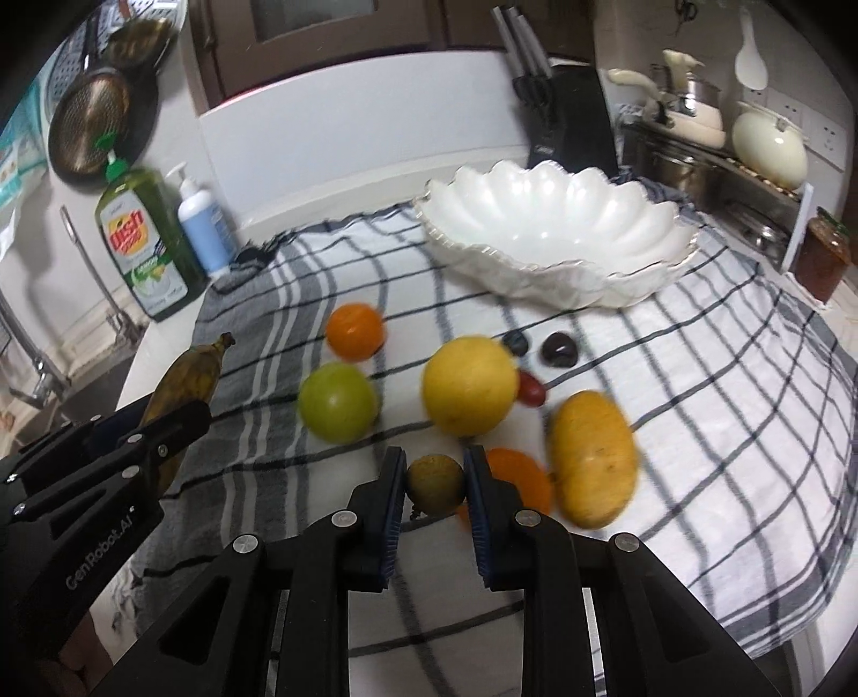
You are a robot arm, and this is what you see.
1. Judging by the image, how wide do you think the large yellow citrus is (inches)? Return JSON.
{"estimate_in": 2.0}
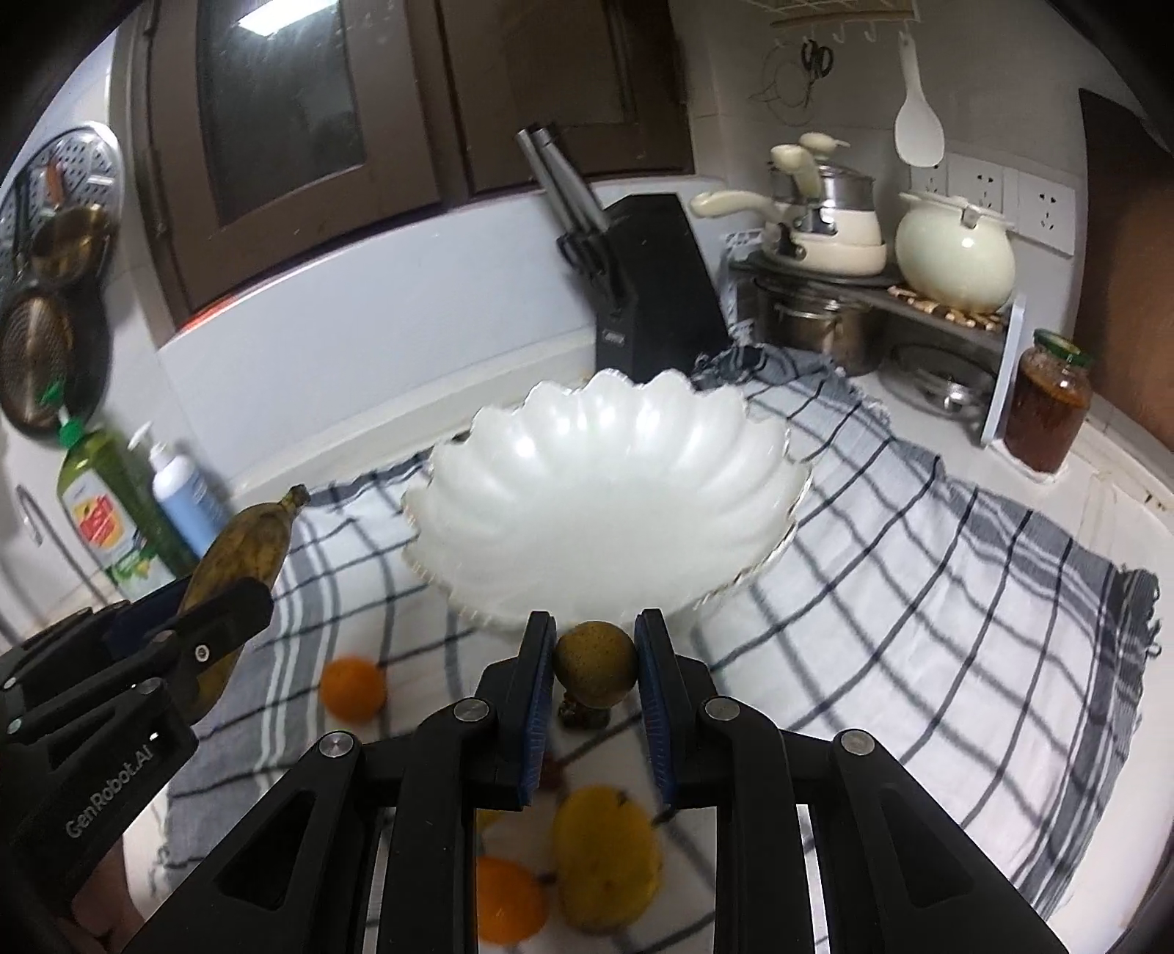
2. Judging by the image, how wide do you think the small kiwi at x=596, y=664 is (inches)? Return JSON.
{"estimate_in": 0.8}
